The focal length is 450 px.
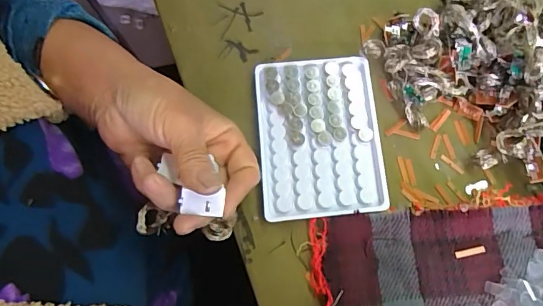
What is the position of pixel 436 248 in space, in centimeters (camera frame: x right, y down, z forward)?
(12.0, 6.9, 31.4)

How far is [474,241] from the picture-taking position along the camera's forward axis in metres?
0.313

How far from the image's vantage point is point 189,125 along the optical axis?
0.967ft

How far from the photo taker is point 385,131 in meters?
0.358

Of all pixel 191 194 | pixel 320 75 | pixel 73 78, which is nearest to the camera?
pixel 191 194

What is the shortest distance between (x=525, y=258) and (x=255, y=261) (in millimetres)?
195

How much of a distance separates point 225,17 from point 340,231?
21.4 cm

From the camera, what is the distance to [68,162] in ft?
1.131

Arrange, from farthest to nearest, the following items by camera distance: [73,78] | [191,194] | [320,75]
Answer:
[320,75], [73,78], [191,194]

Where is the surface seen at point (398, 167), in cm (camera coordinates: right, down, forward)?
(10.2, 1.2, 35.0)

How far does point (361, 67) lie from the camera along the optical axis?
36.6 centimetres

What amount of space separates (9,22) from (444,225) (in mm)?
344

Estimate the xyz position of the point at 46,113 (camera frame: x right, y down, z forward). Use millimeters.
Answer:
(-150, -27, 320)

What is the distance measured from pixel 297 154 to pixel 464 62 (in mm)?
151

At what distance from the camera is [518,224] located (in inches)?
12.28

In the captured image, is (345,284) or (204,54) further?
(204,54)

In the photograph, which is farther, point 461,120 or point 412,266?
point 461,120

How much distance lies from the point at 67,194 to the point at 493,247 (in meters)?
0.300

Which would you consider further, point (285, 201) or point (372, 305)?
point (285, 201)

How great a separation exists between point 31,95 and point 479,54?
0.322 metres

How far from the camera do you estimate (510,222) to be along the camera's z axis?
1.025ft

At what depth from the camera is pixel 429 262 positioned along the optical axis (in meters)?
0.312

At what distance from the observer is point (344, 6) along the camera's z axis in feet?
1.291
